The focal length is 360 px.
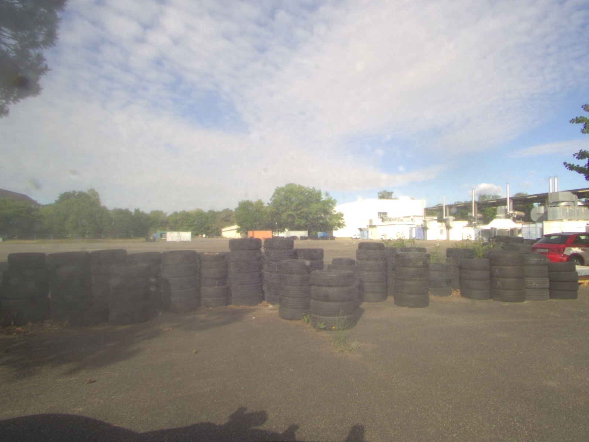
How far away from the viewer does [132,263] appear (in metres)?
6.36

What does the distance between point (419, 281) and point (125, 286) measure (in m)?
5.30

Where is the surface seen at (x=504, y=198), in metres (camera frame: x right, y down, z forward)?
(34.90, -3.55, 59.85)

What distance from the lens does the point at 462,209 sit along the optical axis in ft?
245

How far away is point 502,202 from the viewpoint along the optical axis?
65.5 meters

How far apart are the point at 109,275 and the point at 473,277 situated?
7.58 m

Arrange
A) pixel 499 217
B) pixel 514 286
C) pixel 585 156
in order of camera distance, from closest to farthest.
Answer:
1. pixel 514 286
2. pixel 585 156
3. pixel 499 217

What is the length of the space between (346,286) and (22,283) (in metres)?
5.41

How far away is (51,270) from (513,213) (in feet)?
213

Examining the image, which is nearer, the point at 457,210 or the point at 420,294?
the point at 420,294

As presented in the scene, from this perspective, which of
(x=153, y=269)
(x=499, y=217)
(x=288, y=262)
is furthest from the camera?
(x=499, y=217)

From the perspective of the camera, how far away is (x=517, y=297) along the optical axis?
25.3ft

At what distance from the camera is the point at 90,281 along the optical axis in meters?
6.52

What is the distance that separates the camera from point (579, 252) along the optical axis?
13.0 m

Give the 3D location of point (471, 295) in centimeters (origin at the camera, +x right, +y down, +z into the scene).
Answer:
(401, 164, 817)

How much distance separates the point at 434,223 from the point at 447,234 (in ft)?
15.3

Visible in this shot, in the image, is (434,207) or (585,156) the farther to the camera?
(434,207)

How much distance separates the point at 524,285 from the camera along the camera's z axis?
25.6 ft

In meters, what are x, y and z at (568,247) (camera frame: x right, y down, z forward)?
(9.87, 0.91, 12.98)

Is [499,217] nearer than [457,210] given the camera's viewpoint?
Yes

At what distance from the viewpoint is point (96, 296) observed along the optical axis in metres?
6.54

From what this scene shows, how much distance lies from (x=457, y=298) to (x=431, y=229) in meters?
75.3

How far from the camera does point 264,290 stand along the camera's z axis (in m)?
7.75
